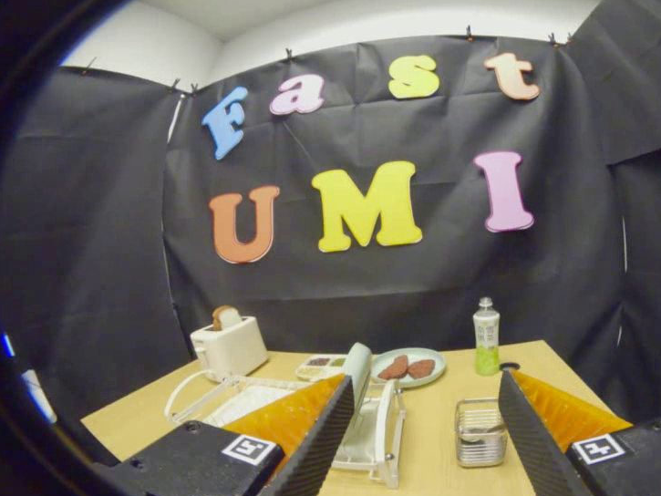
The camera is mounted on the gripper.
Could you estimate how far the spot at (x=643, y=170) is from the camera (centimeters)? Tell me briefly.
Looking through the camera, the spot at (x=643, y=170) is about 45.4cm away.
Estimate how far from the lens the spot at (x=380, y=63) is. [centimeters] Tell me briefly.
The depth of the spot at (x=380, y=63) is 93.2cm.
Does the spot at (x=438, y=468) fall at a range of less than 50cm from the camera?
Yep
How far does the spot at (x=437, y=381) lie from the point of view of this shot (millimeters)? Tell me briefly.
From the viewpoint of this photo, the spot at (x=437, y=381) is 582mm away.
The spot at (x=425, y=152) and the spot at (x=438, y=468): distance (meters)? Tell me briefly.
A straight line from the spot at (x=425, y=152) to the spot at (x=438, y=468) would be 0.968m long.
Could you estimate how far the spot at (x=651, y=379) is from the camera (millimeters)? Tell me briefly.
The distance between the lens and the spot at (x=651, y=379) is 387mm.
